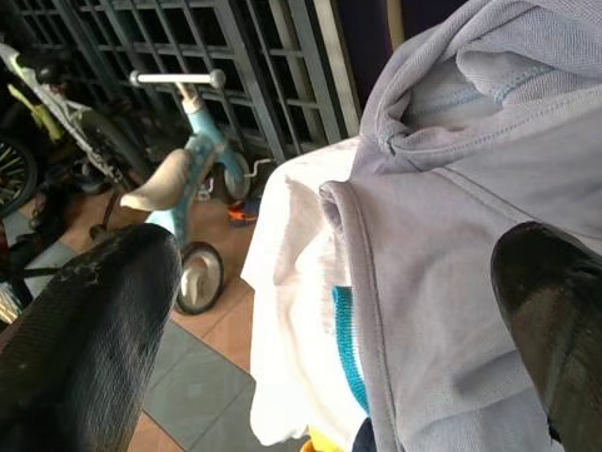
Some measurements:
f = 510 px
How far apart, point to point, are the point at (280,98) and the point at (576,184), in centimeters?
114.9 centimeters
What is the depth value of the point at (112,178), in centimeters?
149.9 centimeters
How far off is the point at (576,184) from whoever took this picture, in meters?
0.188 meters
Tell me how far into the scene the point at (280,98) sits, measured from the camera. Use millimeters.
1285 millimeters
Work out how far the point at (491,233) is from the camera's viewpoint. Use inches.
7.9 inches
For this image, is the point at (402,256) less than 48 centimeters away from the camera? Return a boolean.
True
